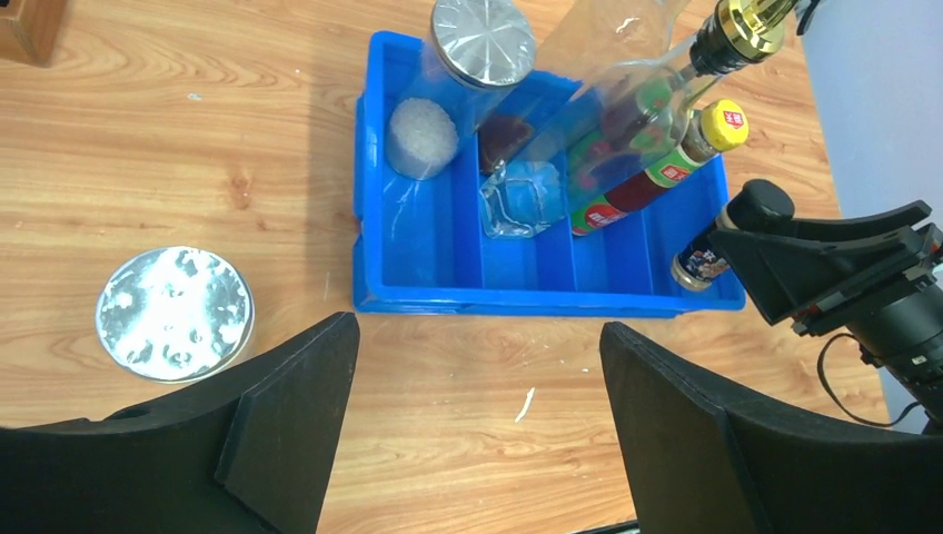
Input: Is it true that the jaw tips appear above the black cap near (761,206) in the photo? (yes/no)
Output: no
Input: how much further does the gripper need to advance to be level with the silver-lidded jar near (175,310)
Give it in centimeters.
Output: 3.1 centimeters
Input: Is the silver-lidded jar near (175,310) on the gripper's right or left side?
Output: left
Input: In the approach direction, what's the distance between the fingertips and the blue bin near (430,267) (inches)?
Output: 7.2 inches
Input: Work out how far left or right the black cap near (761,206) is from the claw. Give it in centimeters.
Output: 20.1 centimeters to the right
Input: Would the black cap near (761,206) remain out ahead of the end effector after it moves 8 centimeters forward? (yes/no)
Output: yes
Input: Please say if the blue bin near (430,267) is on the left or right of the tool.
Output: left
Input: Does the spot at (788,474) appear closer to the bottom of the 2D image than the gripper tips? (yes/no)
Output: yes
